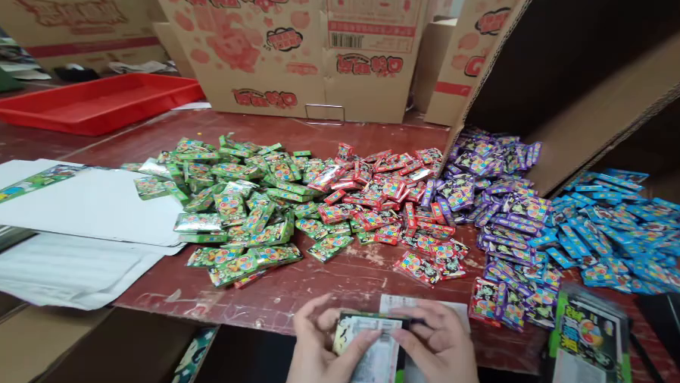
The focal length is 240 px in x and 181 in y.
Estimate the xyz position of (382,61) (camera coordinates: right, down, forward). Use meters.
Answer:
(0.141, -0.553, 0.752)

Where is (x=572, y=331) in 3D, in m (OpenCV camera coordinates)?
(0.369, 0.296, 0.330)

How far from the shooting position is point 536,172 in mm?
538

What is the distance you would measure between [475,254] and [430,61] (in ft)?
2.899

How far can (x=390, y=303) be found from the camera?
0.392 meters

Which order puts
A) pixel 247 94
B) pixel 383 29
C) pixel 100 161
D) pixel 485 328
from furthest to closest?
pixel 247 94
pixel 100 161
pixel 383 29
pixel 485 328

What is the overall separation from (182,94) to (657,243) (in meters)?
1.561

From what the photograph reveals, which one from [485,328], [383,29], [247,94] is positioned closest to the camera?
[485,328]

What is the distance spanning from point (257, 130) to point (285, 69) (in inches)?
11.34

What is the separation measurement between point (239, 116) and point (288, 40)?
1.388 feet

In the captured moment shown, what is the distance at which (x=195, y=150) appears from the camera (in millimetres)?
648

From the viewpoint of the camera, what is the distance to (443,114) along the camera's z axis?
0.880 m

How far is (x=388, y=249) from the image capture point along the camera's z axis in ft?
1.574

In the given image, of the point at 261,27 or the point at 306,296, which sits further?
the point at 261,27

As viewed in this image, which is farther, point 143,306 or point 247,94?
point 247,94

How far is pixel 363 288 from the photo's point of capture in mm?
421

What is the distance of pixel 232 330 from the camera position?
0.770m

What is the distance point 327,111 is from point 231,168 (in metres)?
0.554

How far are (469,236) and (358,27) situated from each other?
0.818 meters

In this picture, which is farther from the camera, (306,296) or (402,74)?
(402,74)

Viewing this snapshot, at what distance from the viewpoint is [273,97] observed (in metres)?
0.931

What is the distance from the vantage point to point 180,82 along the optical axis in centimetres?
115.1

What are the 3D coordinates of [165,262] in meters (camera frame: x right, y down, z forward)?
(-0.318, 0.176, 0.500)
